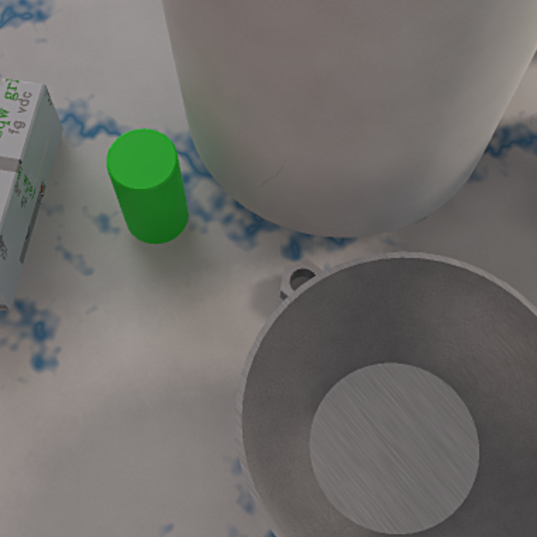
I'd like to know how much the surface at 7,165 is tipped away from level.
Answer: roughly 0 deg
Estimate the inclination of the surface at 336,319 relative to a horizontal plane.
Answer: roughly 64 deg
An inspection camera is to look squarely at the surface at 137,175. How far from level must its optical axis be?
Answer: roughly 90 deg
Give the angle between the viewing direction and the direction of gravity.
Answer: roughly 21 deg
